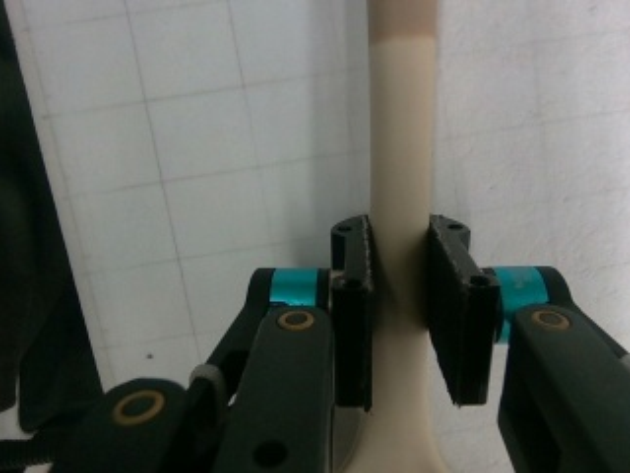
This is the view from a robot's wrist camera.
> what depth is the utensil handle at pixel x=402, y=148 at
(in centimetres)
8.8 centimetres from the camera.
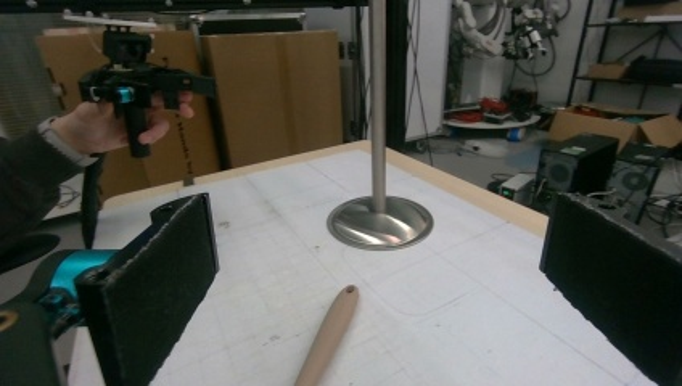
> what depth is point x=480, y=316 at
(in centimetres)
32.1 centimetres from the camera.
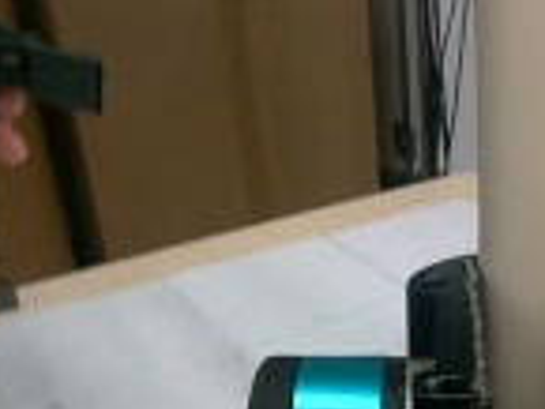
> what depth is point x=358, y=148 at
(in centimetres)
220.5 centimetres from the camera.
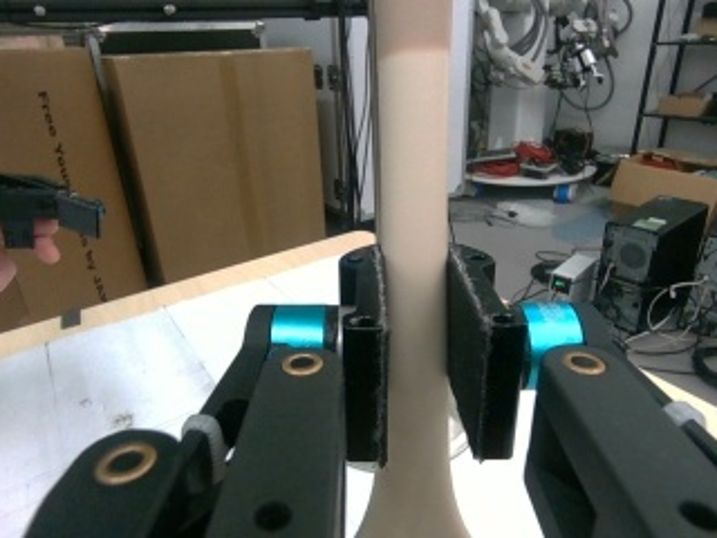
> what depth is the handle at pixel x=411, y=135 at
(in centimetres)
8.7 centimetres from the camera.
